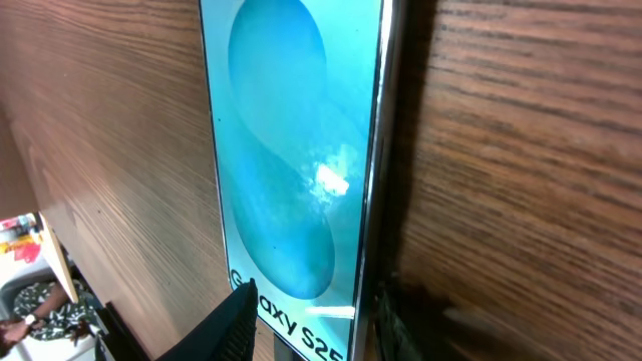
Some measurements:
Depth estimate for the spot at pixel x=480, y=279, please. Measure in millimeters. Answer in JSON.
Answer: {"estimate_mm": 74}
Does the spot at pixel x=444, y=295 or the spot at pixel x=101, y=71 sit farther from the camera? Answer in JSON.
Answer: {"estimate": "spot at pixel x=101, y=71"}
Determine whether the spot at pixel x=392, y=55 is positioned farther from the camera than the spot at pixel x=67, y=236. Answer in JSON.
Answer: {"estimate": false}
